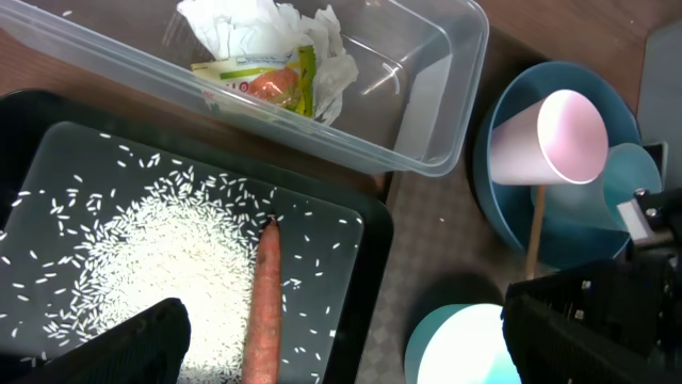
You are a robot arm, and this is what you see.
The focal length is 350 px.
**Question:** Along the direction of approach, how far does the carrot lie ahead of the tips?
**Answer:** About 120 mm.

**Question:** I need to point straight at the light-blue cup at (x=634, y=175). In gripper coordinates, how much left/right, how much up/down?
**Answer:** 266 mm to the right / 51 mm down.

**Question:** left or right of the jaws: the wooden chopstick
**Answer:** Right.

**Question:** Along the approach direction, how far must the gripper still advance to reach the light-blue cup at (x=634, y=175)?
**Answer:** About 218 mm.

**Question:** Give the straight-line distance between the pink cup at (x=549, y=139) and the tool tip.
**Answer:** About 253 mm.

